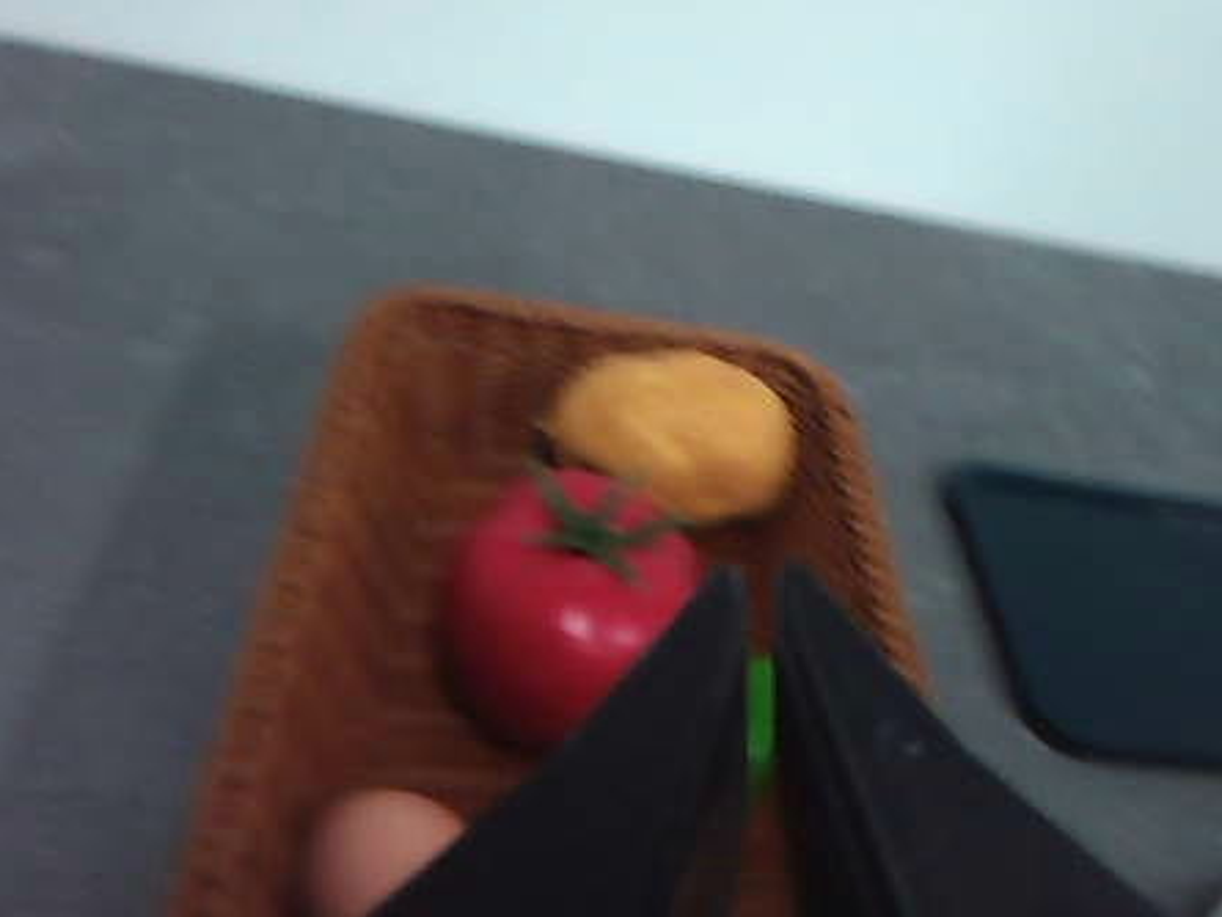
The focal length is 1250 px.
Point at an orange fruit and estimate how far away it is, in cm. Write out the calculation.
Position in the image: (672, 428)
Opposite edges: (581, 372), (783, 491)
Size in the image = sqrt((783 - 581)^2 + (491 - 372)^2) = 234 px
True size: about 9.0 cm
Depth = focal length * true size / size in the image = 1250 * 9.0 / 234 = 48.1 cm
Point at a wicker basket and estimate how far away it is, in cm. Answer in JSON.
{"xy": [370, 552], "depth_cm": 41.0}
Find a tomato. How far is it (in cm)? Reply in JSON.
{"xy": [562, 598], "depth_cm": 36.1}
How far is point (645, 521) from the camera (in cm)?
39.4
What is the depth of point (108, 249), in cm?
56.7
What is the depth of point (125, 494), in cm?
44.8
